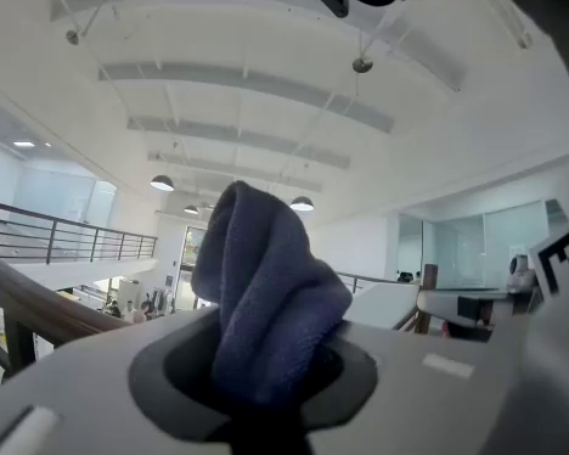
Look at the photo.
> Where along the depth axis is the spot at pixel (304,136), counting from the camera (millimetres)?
3013
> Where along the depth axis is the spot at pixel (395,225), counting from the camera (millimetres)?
2962
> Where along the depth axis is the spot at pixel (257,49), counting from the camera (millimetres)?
1591
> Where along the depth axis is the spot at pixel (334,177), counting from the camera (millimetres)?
4332
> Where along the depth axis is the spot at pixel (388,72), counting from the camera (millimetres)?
1685
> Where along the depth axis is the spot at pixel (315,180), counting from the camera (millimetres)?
4682
